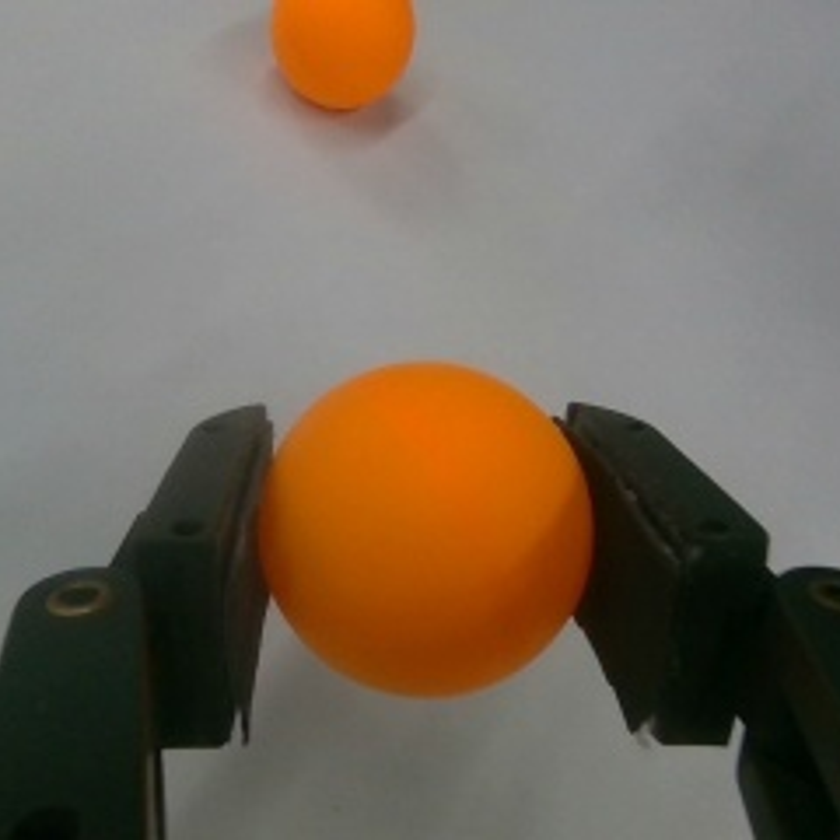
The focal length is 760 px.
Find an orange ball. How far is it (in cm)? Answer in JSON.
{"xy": [428, 498], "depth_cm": 6.8}
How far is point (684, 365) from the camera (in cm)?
20.4
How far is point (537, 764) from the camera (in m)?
0.144
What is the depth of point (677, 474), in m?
0.073
